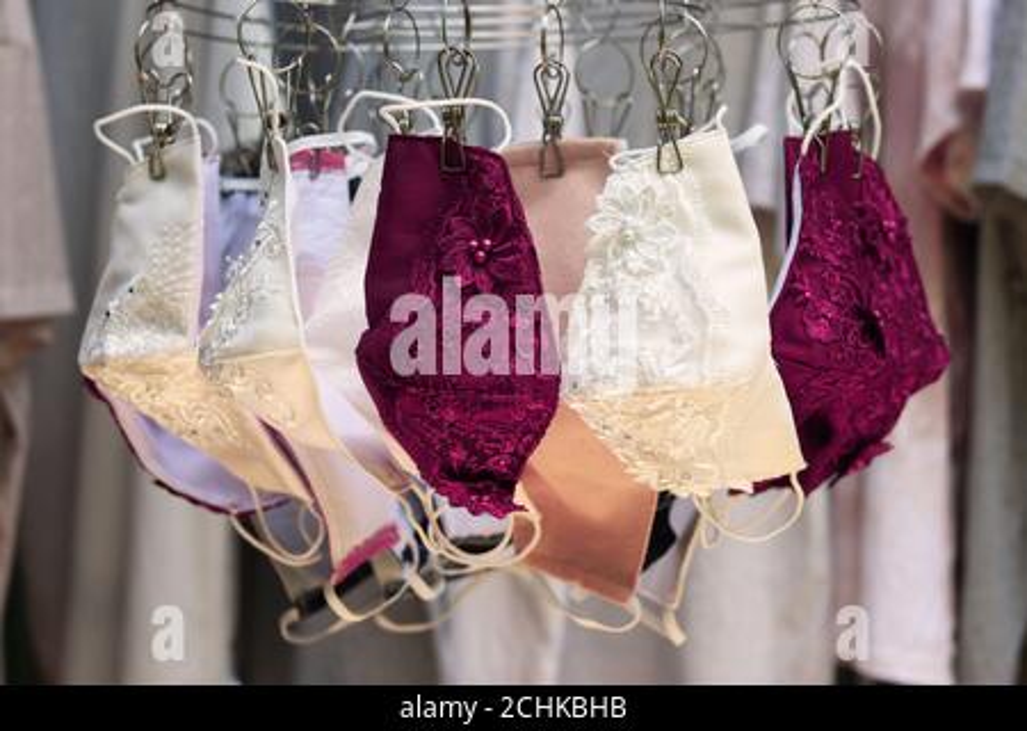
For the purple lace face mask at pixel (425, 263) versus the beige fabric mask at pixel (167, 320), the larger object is the beige fabric mask.
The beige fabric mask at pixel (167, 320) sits 42.5 inches from the camera.
